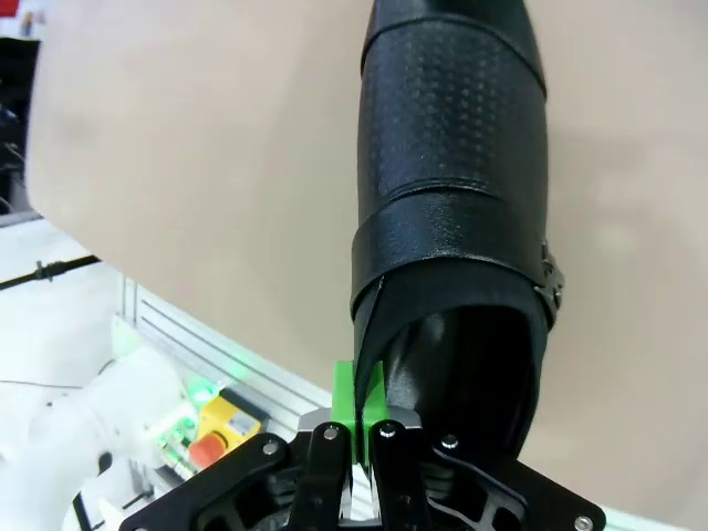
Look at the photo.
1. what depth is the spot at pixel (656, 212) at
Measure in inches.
6.4 inches
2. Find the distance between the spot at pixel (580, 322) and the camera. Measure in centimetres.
19.4 centimetres
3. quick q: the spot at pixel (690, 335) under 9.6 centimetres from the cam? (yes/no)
no
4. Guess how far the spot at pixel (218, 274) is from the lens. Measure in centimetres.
28.5 centimetres
